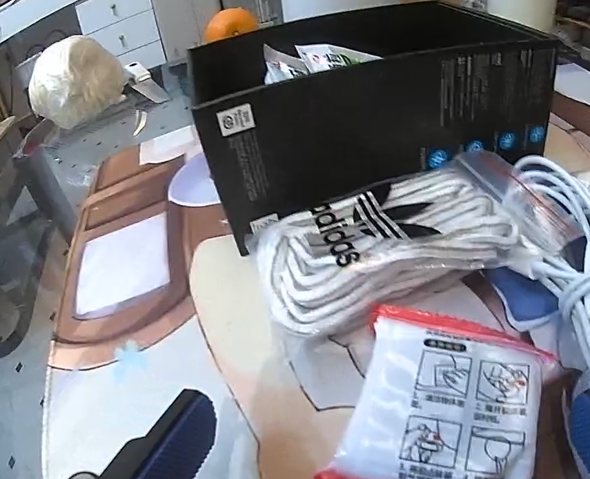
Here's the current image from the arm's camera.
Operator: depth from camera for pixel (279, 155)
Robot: 0.171 m.
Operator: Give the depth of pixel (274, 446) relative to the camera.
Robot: 0.125 m.
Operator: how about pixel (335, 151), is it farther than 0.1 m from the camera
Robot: Yes.
